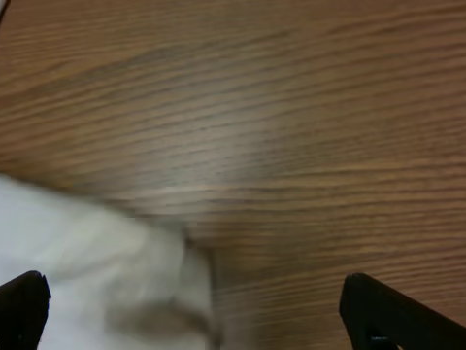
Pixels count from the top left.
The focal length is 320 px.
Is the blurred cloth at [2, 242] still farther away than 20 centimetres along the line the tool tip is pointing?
No

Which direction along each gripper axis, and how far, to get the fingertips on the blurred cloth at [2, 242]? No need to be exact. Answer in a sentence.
Measured from the fingertips in the gripper's frame, the blurred cloth at [2, 242] lies 0.16 metres left, 0.09 metres down and 0.15 metres forward.

